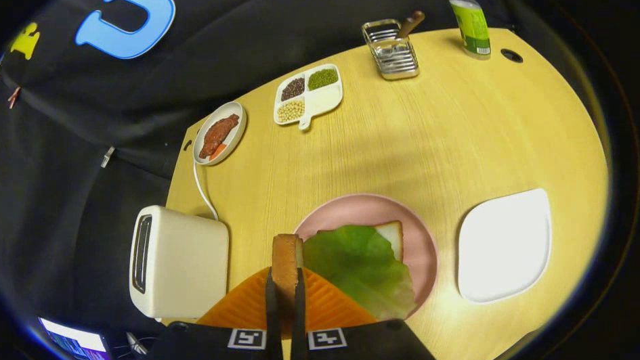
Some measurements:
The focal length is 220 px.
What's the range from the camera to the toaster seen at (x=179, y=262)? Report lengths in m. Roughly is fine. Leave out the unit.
0.27

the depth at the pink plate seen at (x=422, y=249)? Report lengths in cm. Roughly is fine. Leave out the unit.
23

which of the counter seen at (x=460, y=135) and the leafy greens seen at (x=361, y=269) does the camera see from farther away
counter

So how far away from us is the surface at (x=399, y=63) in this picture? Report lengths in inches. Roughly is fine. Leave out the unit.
12

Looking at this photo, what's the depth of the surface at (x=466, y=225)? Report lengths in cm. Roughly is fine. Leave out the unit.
22

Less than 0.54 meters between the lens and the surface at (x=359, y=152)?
Yes.

